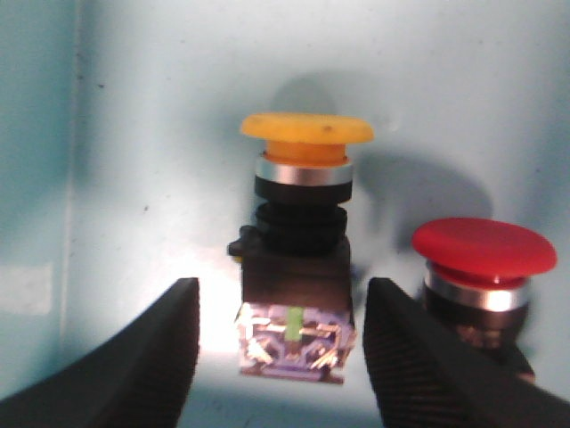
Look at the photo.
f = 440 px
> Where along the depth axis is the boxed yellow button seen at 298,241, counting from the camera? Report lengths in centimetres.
About 12.4 centimetres
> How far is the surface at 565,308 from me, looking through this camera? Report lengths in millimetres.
About 164 millimetres
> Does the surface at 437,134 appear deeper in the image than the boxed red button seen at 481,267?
Yes
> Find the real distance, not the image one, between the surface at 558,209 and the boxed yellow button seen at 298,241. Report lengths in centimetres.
About 10.0 centimetres
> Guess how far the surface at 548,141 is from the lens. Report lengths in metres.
About 0.154 metres
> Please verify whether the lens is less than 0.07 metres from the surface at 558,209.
No
